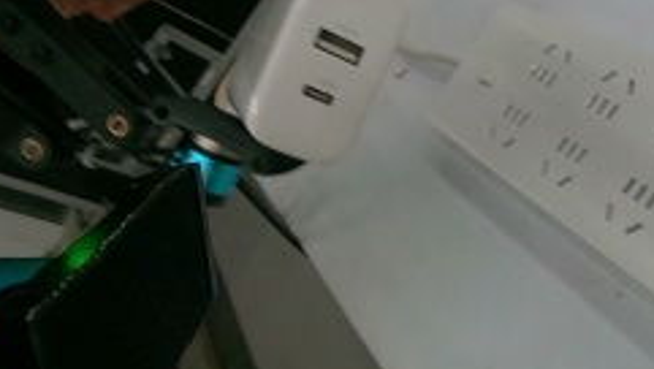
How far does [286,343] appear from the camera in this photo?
4.524 ft

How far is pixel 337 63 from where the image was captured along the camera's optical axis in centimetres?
14.1

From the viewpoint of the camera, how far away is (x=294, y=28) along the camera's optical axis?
0.452 feet

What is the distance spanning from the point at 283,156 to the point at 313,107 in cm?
1.9

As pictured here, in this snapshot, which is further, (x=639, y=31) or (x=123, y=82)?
(x=639, y=31)

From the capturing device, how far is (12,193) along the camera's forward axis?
7.899 feet

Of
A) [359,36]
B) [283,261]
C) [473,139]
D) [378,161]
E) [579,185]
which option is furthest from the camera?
[283,261]

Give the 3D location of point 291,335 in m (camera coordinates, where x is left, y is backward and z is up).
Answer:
(0.073, -1.377, -0.336)

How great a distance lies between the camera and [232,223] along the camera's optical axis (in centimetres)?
175.2

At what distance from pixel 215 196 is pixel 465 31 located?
282 millimetres

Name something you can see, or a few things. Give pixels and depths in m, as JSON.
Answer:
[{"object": "power strip", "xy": [647, 164], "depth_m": 0.234}, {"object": "charger", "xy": [313, 74], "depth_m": 0.141}]

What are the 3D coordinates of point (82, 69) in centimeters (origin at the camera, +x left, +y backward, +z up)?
(6.0, -15.7, 2.9)

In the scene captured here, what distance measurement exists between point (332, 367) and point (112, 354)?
1.22 m

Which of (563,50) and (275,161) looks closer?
(275,161)

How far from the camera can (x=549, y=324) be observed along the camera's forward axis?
276 millimetres

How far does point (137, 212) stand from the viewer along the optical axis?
0.265 feet

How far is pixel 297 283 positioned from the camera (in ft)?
4.67

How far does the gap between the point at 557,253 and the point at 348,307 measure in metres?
0.15
